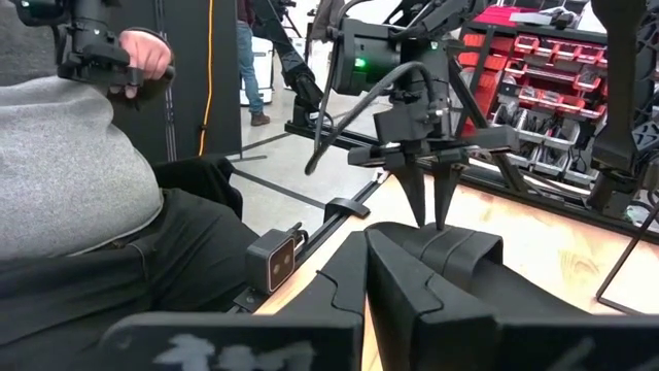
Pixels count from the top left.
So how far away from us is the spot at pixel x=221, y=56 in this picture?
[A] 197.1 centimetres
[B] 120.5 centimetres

A

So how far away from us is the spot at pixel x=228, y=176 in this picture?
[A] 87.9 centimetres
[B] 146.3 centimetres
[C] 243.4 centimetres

A

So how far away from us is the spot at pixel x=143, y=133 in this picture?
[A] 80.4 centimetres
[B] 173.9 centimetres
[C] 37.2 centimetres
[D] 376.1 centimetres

B

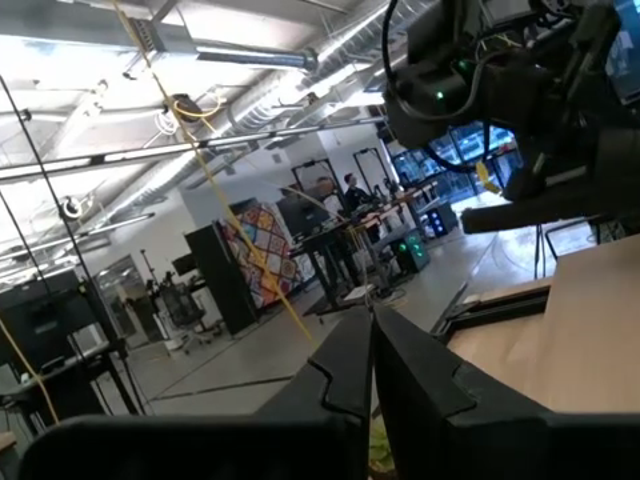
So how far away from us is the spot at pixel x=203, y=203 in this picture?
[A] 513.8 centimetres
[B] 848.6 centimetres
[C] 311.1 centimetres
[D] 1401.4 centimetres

A

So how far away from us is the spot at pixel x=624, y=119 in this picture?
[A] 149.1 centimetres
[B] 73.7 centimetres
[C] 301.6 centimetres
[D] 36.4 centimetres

D

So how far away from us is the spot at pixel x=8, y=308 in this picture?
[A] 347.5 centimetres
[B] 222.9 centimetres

B

